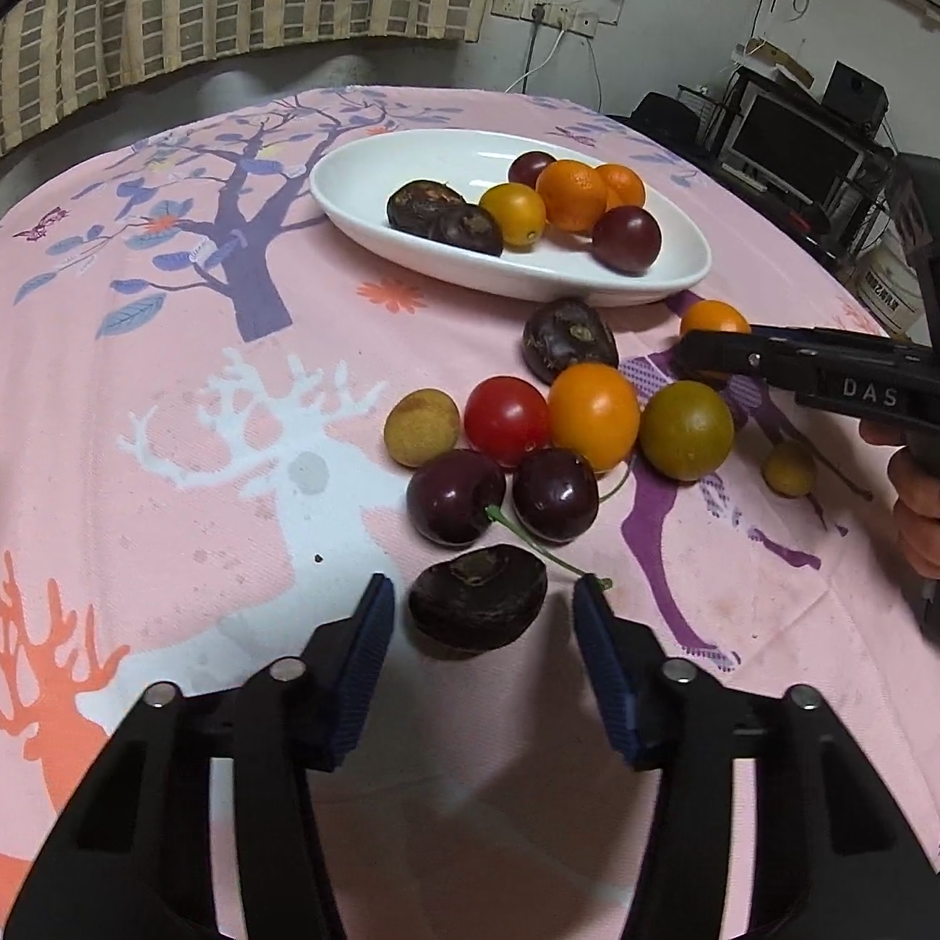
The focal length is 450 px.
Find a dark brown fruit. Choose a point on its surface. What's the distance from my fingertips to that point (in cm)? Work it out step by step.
Where the fingertips would meet: pixel (481, 592), depth: about 13.1 cm
Dark brown fruit: pixel (473, 601), depth: about 10.4 cm
Ahead = object depth - fingertip depth = 10.4 - 13.1 = -2.7 cm
Right of the fingertips: about -0.2 cm
Down from the fingertips: about -0.5 cm
Distance = sqrt(ahead^2 + right^2 + down^2) = sqrt((-2.7)^2 + (-0.2)^2 + (-0.5)^2) = 2.8 cm
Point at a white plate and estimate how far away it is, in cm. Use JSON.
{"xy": [353, 181], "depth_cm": 23.5}
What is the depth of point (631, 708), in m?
0.07
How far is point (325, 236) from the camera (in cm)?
21.4
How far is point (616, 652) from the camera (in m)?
0.08
